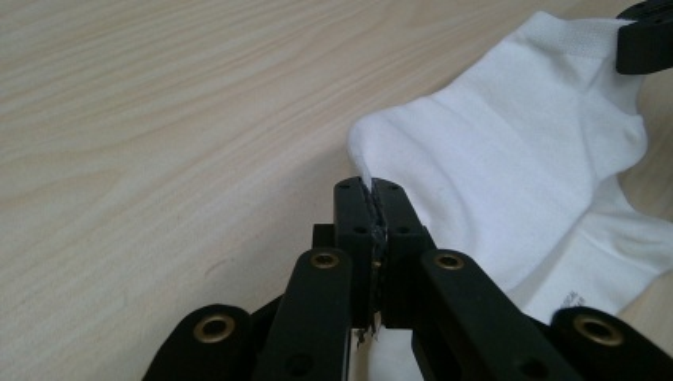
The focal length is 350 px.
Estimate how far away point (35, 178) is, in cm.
13.8
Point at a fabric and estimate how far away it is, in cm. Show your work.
Pixel: (505, 151)
Endpoints: (474, 66), (620, 308)
Span in the image = sqrt((620 - 474)**2 + (308 - 66)**2) = 283 px
Physical span ~ 13.6 cm
Distance from the camera = focal length * physical span / span in the image = 350 * 13.6 / 283 = 16.8 cm
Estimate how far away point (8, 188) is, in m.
0.134
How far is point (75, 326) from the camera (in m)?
0.116
